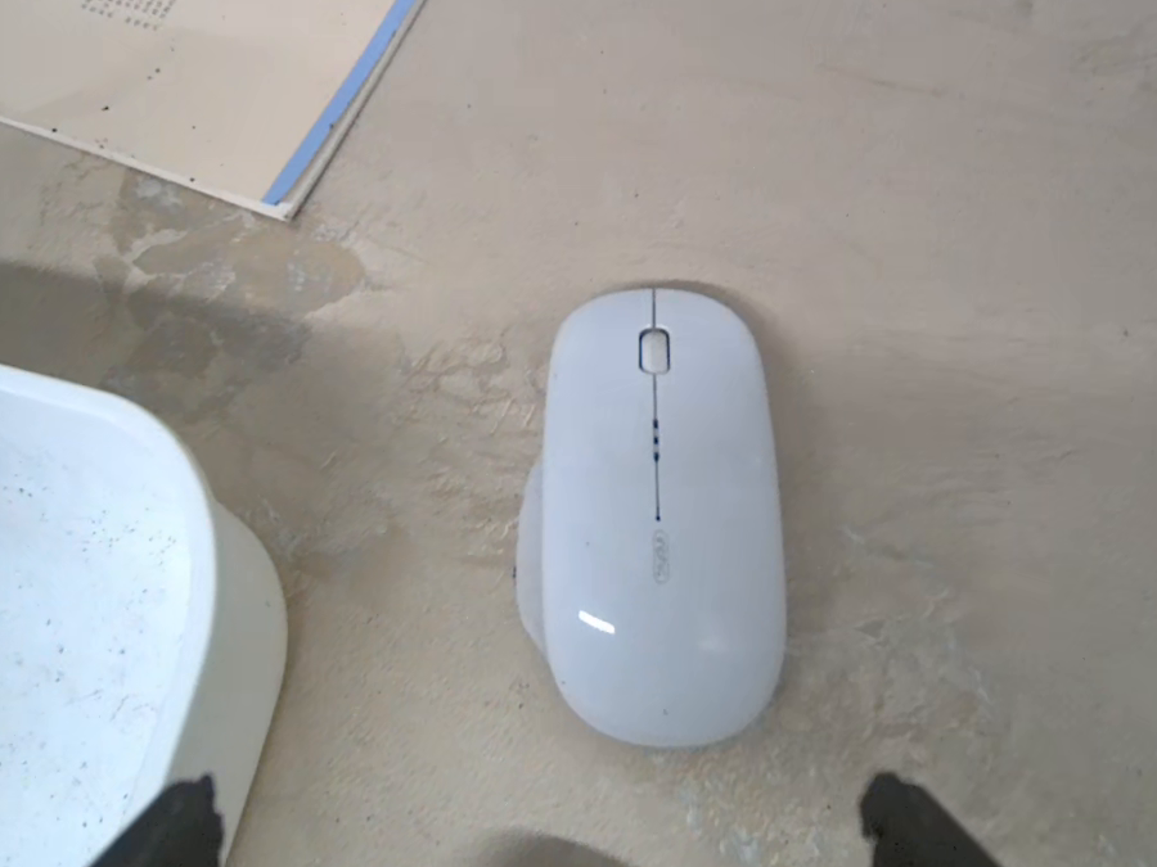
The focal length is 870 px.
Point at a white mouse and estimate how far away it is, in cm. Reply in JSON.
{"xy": [653, 550], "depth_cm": 20.3}
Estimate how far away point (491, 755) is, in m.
0.220
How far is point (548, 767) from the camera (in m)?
0.217
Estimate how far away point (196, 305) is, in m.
0.293
